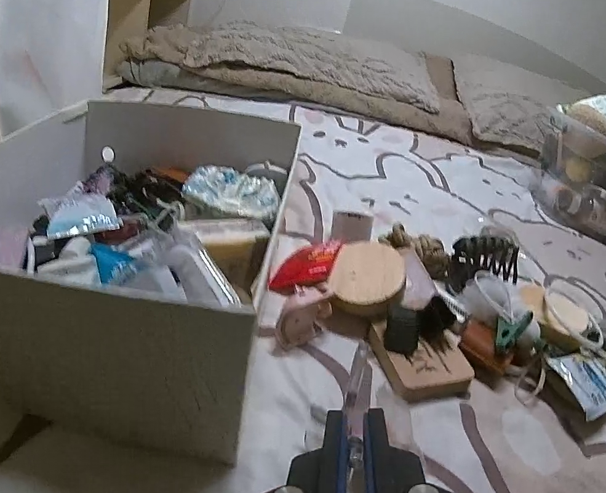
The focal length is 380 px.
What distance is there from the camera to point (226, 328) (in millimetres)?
130

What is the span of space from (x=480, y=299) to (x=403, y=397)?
0.395ft

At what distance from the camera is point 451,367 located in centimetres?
25.1

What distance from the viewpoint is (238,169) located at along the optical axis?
1.350 feet

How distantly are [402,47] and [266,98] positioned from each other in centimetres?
60.2

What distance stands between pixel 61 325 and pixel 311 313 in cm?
18.3

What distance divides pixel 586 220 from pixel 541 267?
285 mm

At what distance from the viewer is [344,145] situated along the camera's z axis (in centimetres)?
68.2

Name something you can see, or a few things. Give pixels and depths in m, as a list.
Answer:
- white cardboard box (67, 358): 0.142 m

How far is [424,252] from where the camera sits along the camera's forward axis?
36.5cm

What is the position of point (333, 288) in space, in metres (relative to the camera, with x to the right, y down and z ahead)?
(0.023, 0.032, 0.288)

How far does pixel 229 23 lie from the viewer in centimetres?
91.8

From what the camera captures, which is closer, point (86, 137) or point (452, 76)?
point (86, 137)

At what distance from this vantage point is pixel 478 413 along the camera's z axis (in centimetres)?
23.3

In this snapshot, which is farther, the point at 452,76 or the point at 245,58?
the point at 452,76

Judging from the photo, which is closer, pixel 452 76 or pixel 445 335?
pixel 445 335

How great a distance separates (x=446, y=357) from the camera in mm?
261

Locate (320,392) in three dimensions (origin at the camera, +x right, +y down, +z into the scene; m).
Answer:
(0.010, 0.097, 0.239)
